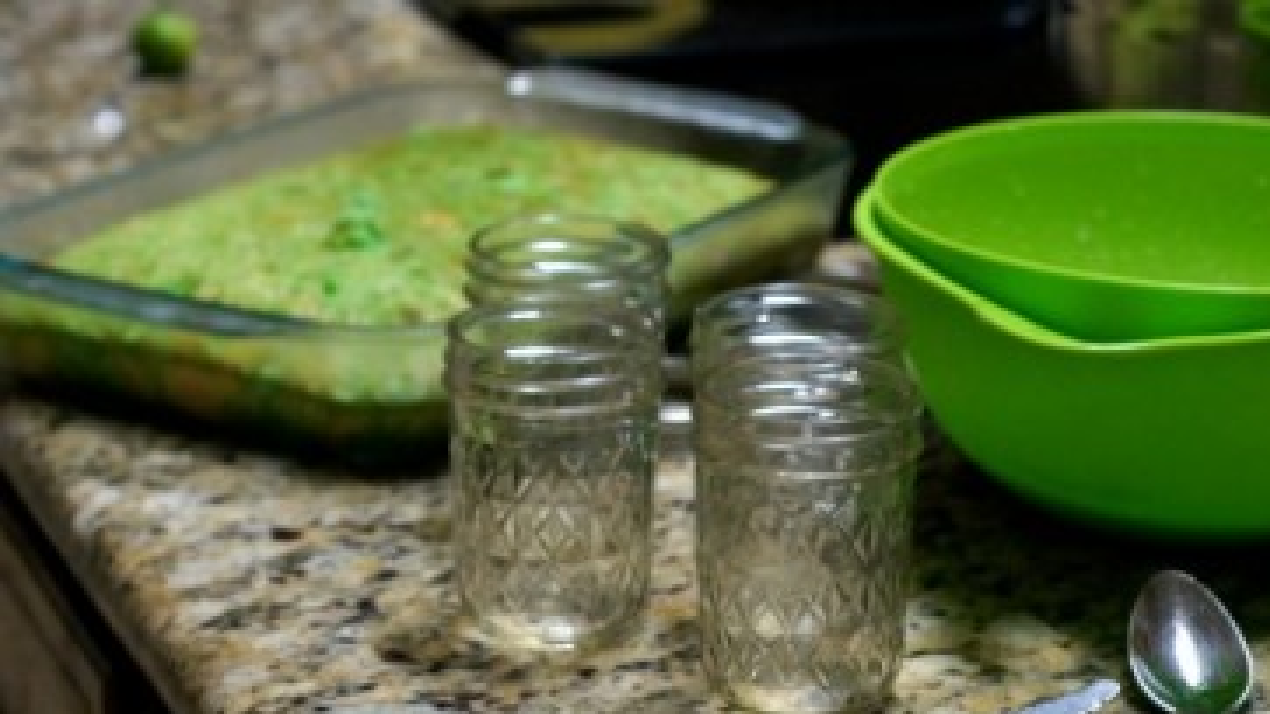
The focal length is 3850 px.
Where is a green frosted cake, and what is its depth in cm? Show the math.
Position in the image: (393, 218)
Opposite edges: (64, 267), (757, 176)
Apparent span = √((757 − 64)² + (267 − 176)²) = 699 px
True span ≈ 26.4 cm
Distance from the camera = focal length × true span / apparent span = 3850 × 26.4 / 699 = 145.4 cm
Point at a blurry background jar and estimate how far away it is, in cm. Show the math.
Position in the image: (551, 470)
Opposite edges: (547, 306), (558, 649)
Apparent span = √((558 − 547)² + (649 − 306)²) = 343 px
True span ≈ 10.8 cm
Distance from the camera = focal length × true span / apparent span = 3850 × 10.8 / 343 = 121.2 cm
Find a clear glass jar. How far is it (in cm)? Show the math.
Position in the image: (806, 530)
Opposite edges: (799, 712), (809, 355)
Apparent span = √((809 − 799)² + (712 − 355)²) = 357 px
True span ≈ 10.8 cm
Distance from the camera = focal length × true span / apparent span = 3850 × 10.8 / 357 = 116.5 cm
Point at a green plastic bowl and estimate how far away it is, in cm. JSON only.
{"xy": [1198, 400], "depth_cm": 118.3}
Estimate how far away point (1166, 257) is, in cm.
135.5
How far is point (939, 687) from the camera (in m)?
1.18
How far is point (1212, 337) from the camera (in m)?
1.17
